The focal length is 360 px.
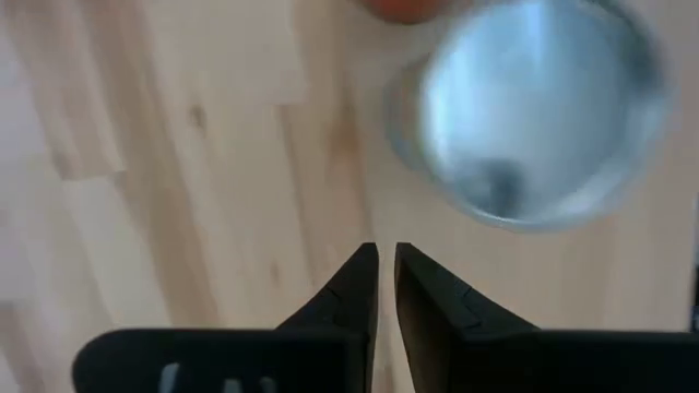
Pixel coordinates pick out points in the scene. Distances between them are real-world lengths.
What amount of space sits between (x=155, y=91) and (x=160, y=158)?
0.04 meters

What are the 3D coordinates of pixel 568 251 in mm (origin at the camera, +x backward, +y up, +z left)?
(-216, -33, -133)

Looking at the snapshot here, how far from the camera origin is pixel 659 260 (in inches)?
8.93

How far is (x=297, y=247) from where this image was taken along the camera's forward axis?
0.26 meters

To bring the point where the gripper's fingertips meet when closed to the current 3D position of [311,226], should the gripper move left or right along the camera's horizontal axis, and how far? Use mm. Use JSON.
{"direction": "left", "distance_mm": 39}

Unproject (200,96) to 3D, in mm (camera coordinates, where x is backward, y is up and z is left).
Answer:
(-229, 66, 98)

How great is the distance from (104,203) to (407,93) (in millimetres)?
220

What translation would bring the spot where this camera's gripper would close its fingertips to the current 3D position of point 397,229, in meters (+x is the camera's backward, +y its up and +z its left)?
(-0.138, -0.003, -0.021)

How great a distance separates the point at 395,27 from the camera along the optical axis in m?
0.22

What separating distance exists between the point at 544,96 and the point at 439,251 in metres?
0.11

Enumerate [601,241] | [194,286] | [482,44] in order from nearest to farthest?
1. [482,44]
2. [601,241]
3. [194,286]

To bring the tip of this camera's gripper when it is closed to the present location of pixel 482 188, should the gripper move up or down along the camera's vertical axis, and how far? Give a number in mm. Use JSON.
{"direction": "up", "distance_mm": 25}

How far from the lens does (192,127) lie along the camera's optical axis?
23.3cm

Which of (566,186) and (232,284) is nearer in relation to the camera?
(566,186)

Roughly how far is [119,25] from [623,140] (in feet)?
1.01

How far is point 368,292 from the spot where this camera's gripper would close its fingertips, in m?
0.04

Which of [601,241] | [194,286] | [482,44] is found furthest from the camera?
[194,286]

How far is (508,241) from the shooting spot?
21.2cm

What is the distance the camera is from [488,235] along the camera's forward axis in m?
0.21

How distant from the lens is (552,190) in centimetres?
20.5

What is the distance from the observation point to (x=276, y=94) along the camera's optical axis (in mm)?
230

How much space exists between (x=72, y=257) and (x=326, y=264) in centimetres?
18.1

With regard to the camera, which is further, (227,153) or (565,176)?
(227,153)

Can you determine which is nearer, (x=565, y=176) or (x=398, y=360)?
(x=565, y=176)

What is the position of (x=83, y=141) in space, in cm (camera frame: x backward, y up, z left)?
(-23.2, 3.8, 17.8)

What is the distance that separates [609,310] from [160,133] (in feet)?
1.03

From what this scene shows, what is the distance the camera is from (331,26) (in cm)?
22.3
